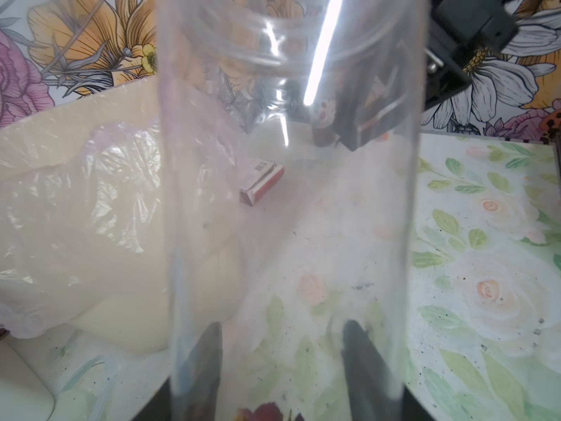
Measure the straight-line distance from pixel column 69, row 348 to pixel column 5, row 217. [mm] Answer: roughly 330mm
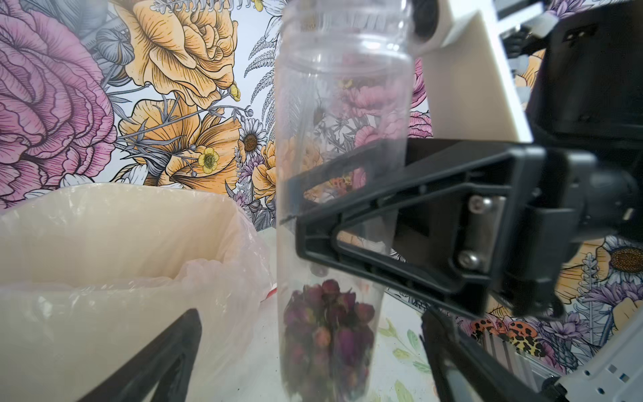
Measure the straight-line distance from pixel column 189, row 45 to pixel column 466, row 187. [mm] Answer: roughly 593mm
